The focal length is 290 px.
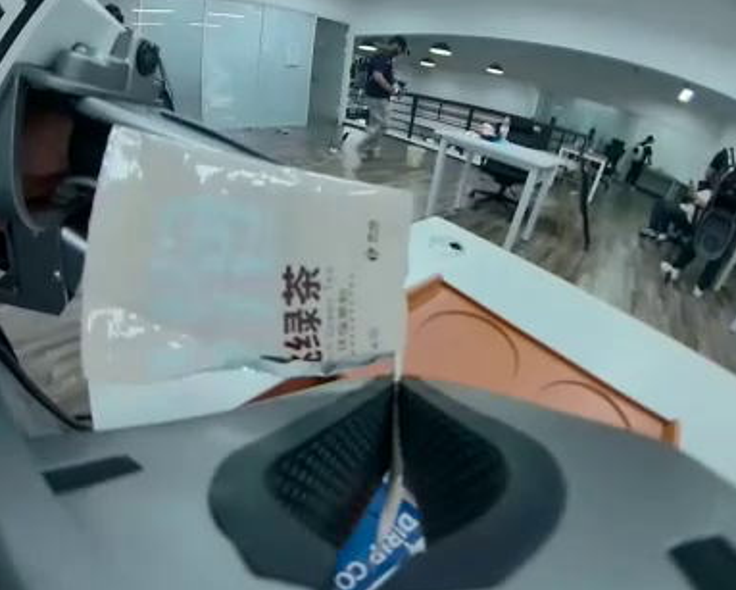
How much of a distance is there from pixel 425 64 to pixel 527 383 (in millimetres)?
6789

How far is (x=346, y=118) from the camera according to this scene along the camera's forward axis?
18.516 feet

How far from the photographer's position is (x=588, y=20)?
2017 millimetres

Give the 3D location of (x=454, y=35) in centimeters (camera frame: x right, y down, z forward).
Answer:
(136.1, -423.6, 345.1)

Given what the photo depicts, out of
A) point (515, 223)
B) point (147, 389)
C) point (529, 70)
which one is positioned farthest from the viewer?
point (529, 70)

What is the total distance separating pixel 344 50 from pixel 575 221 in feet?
18.38

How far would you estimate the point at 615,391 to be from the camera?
18.0cm

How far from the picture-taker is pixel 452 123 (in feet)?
15.43

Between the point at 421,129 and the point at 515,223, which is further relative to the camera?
the point at 421,129

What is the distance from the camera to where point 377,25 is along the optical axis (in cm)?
423.6

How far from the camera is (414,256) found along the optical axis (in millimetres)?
452

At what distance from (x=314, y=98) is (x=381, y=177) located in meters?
3.65

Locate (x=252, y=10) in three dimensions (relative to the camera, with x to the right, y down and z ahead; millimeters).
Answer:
(-2184, -4711, 3400)

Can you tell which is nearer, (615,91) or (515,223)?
(515,223)

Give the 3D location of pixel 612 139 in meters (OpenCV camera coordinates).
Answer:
(4.390, -2.628, 3.638)

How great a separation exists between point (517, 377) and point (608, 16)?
15.612 feet

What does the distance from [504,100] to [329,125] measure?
3640 mm

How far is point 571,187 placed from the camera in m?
3.89

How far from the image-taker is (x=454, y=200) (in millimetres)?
2725

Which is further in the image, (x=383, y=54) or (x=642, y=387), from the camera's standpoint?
(x=383, y=54)

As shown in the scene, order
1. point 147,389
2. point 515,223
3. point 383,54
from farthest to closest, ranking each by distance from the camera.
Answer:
point 383,54 > point 515,223 > point 147,389

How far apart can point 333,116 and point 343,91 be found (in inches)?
23.25

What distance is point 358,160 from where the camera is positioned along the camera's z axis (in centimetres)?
356.5
